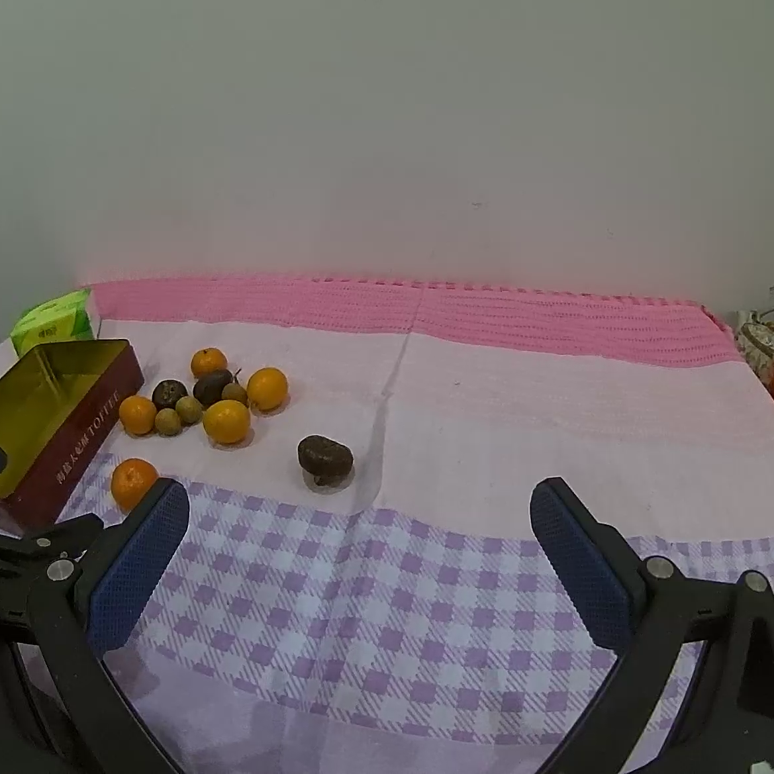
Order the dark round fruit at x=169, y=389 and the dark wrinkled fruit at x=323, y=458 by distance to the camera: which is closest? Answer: dark wrinkled fruit
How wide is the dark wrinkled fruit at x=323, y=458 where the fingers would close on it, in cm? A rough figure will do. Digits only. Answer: 3
